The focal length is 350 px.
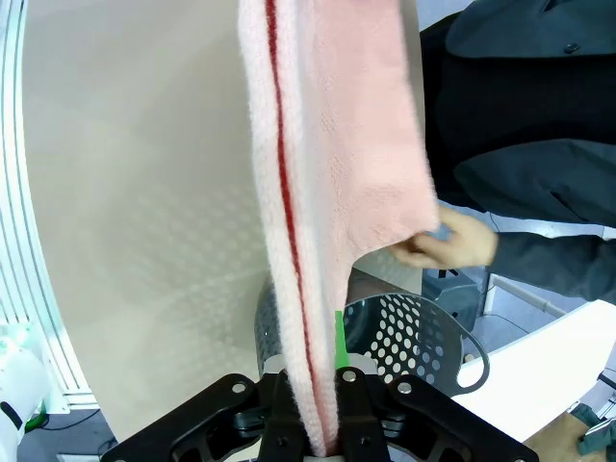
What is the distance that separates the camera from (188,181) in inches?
17.13

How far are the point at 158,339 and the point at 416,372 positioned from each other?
38.2 cm

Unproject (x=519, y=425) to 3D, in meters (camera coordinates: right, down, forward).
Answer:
(0.744, 0.670, 0.942)

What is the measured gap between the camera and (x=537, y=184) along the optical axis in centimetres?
39.7

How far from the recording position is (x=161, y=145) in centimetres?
41.2

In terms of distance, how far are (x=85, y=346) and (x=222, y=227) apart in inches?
11.56

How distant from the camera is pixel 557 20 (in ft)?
0.912

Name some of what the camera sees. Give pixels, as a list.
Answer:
- towel (327, 144)

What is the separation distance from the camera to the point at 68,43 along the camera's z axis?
33.3 centimetres

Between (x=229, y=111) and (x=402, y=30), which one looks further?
(x=402, y=30)

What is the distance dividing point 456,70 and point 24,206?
78.1cm

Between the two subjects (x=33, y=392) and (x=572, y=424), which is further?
(x=572, y=424)

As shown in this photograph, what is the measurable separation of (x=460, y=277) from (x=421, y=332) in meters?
1.003

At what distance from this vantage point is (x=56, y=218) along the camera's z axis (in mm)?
388

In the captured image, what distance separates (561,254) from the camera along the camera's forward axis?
16.23 inches

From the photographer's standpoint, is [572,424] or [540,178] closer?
[540,178]

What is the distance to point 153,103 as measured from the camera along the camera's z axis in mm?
395

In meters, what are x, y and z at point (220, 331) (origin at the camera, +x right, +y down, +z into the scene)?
(-0.134, 0.144, 0.503)
